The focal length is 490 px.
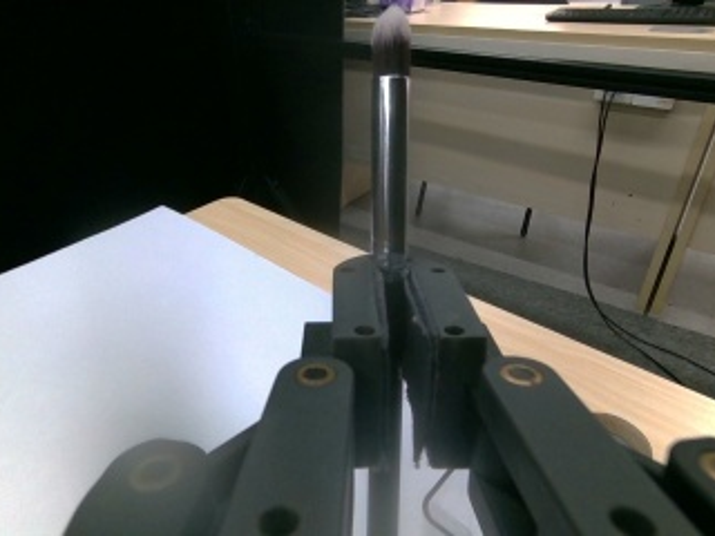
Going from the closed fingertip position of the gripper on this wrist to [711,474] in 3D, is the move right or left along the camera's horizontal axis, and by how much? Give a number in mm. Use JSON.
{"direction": "right", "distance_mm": 32}

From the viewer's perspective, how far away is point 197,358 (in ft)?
1.259

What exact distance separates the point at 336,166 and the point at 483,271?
63.9 centimetres

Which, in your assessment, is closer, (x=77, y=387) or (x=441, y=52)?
(x=77, y=387)

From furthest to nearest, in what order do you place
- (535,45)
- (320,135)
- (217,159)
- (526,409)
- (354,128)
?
(354,128) > (320,135) > (217,159) > (535,45) > (526,409)

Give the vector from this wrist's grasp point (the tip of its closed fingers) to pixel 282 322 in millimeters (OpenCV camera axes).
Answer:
(-71, 41, 305)

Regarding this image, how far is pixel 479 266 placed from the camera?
1706 mm

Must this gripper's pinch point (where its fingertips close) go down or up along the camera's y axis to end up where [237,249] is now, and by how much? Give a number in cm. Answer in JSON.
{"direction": "up", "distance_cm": 2.7}

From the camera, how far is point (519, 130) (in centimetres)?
137.6

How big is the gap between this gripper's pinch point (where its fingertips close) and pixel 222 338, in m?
0.318

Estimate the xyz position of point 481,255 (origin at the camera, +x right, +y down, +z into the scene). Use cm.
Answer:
(44.6, -4.5, 176.5)

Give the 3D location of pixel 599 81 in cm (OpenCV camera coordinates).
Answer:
(42.3, -32.7, 85.3)

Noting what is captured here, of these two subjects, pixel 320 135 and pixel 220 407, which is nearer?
pixel 220 407

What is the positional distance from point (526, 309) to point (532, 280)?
156 mm

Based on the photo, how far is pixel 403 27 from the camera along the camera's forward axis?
84 mm

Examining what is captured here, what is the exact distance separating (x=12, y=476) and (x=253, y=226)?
36.9cm

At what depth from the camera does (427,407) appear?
0.263 feet

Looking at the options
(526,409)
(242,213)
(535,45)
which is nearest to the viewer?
(526,409)

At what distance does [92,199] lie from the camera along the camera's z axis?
3.013ft

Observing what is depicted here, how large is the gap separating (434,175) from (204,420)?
4.648 feet

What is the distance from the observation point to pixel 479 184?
154.2cm

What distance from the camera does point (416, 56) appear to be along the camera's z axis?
106.1 centimetres

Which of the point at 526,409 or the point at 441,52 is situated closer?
the point at 526,409

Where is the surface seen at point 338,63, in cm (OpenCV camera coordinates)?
(-5.1, -54.5, 128.9)

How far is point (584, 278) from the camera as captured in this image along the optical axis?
1.625 m

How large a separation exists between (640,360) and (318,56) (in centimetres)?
117.3

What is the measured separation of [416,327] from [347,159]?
1.812 metres
